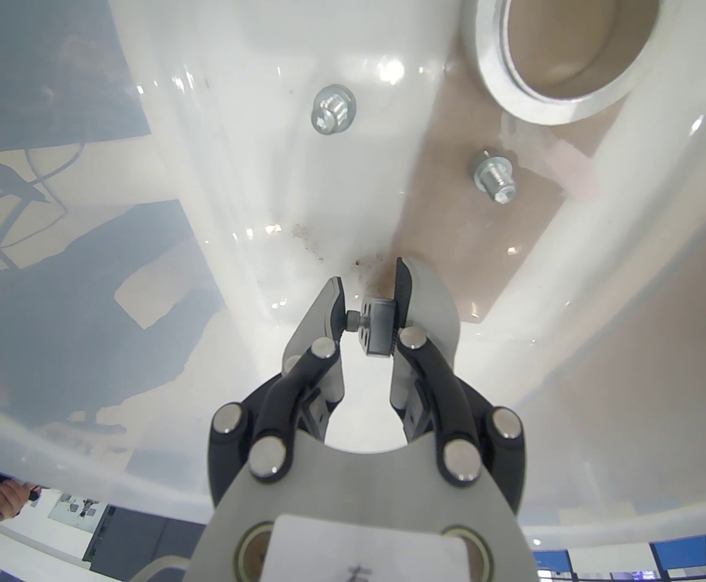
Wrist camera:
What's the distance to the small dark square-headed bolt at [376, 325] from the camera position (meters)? The depth is 0.113 meters.
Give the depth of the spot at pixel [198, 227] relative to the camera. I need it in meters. It's 0.116 meters away.
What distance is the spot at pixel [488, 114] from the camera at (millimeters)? It's roughly 83 millimeters from the lens.
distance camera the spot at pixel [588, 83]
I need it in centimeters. Approximately 6.9 centimeters.
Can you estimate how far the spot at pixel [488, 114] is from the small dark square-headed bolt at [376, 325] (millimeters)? 85 millimeters
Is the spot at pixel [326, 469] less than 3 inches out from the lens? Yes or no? yes
